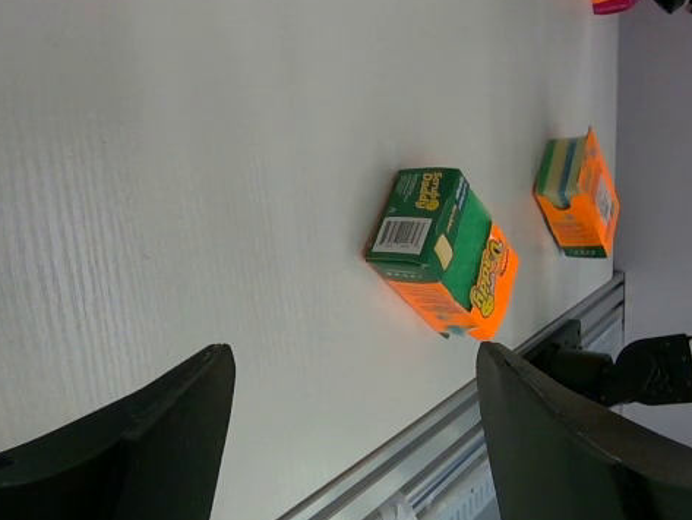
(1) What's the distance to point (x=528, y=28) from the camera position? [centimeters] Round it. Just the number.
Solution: 53
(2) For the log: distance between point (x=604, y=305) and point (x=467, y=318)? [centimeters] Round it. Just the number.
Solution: 47
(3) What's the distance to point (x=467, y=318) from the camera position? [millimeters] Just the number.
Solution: 393
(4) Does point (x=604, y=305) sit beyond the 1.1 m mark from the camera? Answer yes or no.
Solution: No.
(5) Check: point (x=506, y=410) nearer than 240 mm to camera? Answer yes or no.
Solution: Yes.
